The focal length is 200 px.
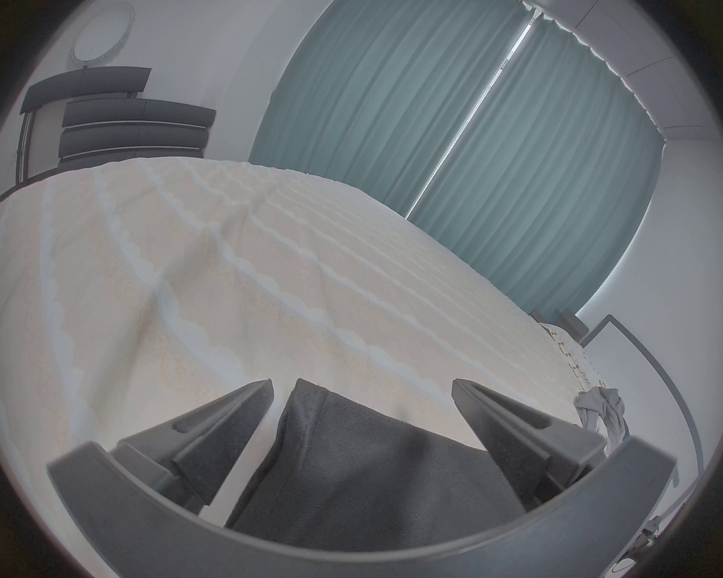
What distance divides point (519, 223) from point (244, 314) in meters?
1.655

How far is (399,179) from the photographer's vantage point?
4.263 feet

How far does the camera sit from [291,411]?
0.089 meters

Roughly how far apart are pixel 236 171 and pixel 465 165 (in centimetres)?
139.7

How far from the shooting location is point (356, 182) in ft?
4.610

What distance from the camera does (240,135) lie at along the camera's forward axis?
131.2 cm

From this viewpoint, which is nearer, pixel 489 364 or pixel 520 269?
pixel 489 364

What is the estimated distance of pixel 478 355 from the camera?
0.247 m

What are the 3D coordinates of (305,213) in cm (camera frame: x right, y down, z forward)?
(-9.7, -13.4, 32.3)

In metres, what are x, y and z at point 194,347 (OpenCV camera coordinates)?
(-0.093, 0.033, 0.086)

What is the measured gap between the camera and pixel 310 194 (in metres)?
0.440

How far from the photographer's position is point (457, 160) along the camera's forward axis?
1.110 meters

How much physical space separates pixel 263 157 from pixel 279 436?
86.51 inches

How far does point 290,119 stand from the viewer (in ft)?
4.312

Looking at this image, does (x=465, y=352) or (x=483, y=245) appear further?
(x=483, y=245)

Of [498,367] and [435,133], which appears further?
[435,133]

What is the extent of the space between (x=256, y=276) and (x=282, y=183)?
356mm

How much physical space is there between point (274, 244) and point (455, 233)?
1.403m

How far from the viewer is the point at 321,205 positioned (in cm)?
40.5

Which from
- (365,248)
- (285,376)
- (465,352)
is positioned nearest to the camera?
(285,376)

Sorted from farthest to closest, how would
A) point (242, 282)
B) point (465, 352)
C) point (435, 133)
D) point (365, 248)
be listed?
point (435, 133) → point (365, 248) → point (465, 352) → point (242, 282)

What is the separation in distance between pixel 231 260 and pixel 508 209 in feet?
5.257

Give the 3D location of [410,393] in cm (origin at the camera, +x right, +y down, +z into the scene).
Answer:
(3.9, 8.2, 14.1)
